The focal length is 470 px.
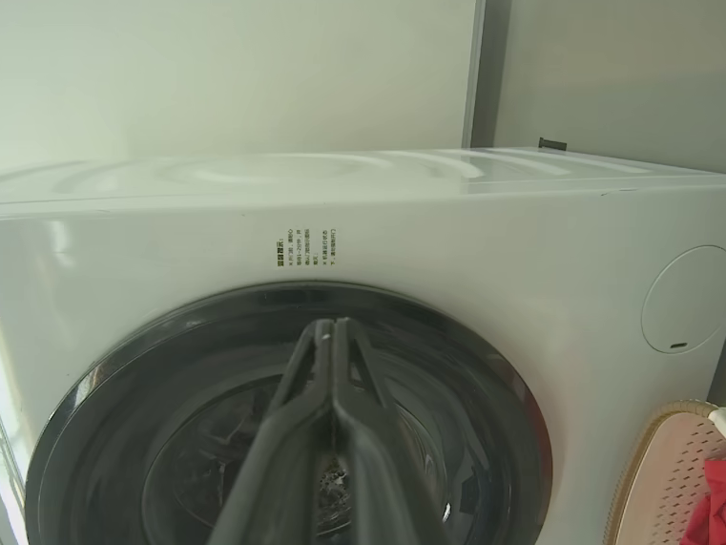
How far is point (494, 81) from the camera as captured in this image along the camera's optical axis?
1.002 metres

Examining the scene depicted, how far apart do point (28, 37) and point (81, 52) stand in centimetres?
8.1

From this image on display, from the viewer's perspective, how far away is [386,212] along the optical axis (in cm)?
38.2

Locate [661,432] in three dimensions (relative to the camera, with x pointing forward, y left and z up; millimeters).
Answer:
(412, -271, -145)

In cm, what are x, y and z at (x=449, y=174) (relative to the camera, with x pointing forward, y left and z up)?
(51.9, -9.3, 10.5)

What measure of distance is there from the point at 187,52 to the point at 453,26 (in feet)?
1.595

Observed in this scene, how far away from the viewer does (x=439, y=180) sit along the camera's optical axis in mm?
475

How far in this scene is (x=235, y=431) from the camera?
17.47 inches

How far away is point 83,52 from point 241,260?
665 mm

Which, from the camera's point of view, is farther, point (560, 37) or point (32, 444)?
point (560, 37)

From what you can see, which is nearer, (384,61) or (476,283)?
(476,283)

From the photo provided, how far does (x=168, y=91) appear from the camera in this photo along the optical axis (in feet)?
2.779

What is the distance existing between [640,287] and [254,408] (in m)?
0.380

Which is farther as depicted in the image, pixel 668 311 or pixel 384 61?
pixel 384 61

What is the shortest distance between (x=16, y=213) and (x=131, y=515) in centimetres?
28.6

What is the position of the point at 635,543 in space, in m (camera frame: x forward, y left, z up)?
(0.478, -0.297, -0.293)

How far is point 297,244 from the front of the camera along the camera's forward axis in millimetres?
376

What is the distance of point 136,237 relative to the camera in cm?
35.5

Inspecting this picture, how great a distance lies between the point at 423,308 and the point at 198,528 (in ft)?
1.118

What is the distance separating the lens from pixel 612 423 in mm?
480

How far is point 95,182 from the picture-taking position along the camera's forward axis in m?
0.484
